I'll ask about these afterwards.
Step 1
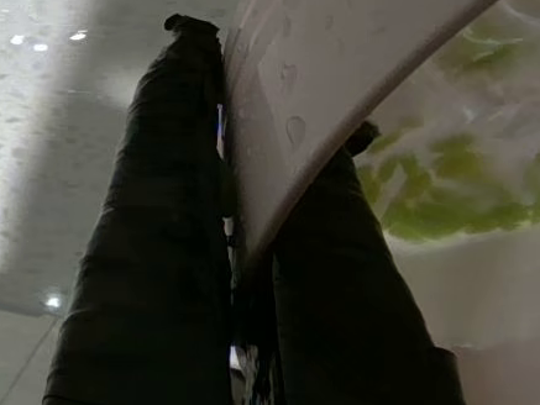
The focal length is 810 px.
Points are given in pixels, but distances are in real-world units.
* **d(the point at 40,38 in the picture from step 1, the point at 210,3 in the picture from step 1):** 4.4 cm
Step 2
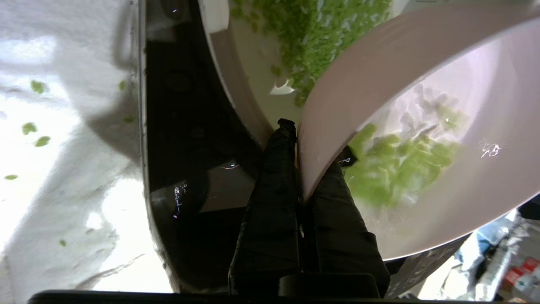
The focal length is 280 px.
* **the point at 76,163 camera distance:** 24.9 cm
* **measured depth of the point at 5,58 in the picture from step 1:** 19.7 cm
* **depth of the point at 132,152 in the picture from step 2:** 26.6 cm
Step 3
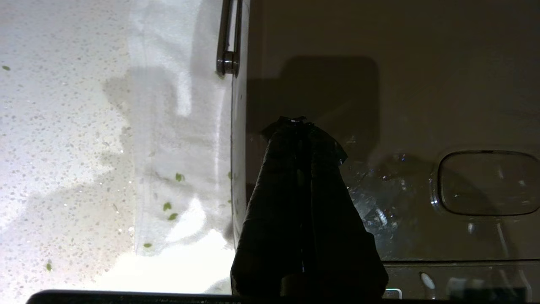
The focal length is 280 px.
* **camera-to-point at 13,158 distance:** 31.8 cm
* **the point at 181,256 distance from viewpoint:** 30.8 cm
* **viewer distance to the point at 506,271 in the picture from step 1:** 18.1 cm
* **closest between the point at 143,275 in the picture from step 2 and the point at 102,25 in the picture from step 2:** the point at 102,25 in the picture from step 2
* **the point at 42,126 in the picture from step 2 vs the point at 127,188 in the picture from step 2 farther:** the point at 127,188 in the picture from step 2
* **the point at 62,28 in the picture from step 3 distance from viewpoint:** 34.4 cm
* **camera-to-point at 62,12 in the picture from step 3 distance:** 34.8 cm
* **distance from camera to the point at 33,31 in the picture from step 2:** 20.3 cm
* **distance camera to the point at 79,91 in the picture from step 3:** 33.6 cm
